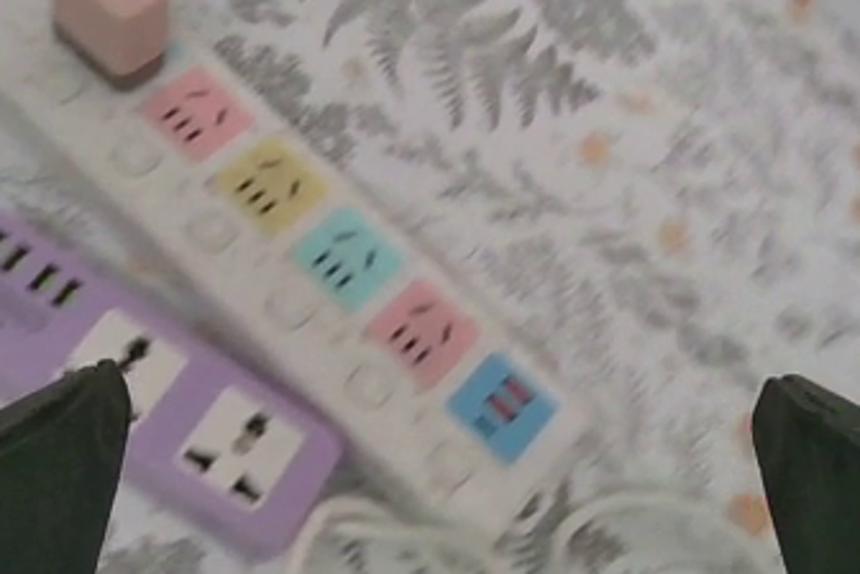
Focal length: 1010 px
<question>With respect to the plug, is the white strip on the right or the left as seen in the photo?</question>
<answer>Right</answer>
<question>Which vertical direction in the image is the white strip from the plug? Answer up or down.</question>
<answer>Down</answer>
